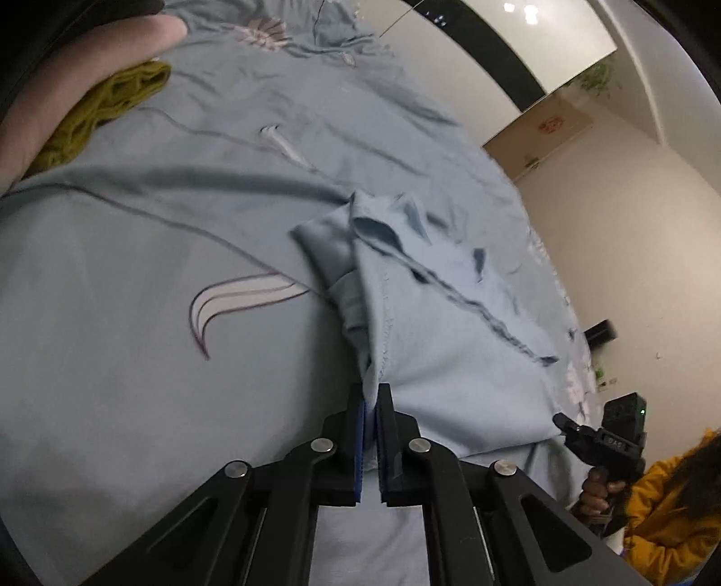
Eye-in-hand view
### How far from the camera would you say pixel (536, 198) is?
227.4 centimeters or so.

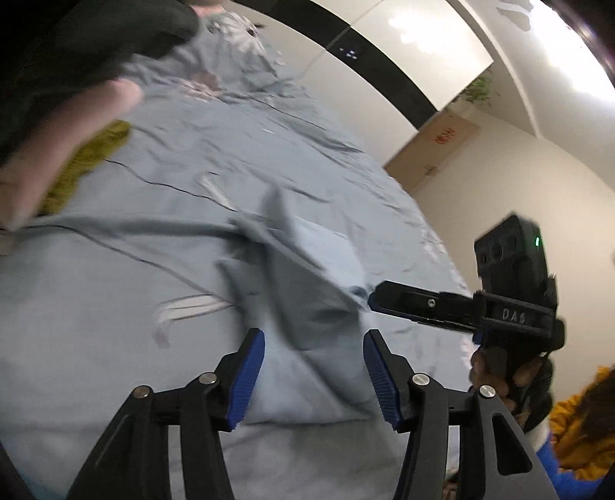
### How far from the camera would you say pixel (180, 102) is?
34.4 centimeters or so.

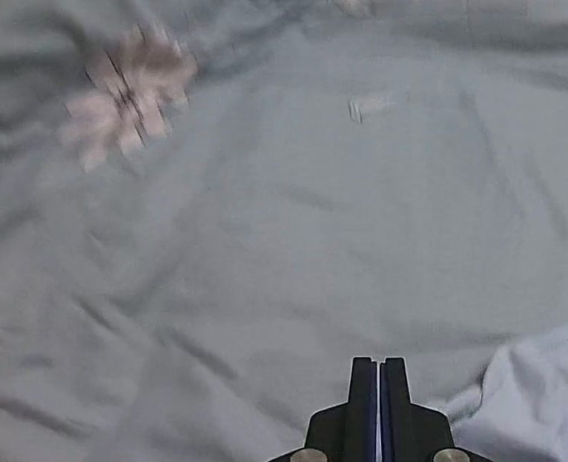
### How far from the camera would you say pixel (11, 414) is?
21.9 centimeters or so.

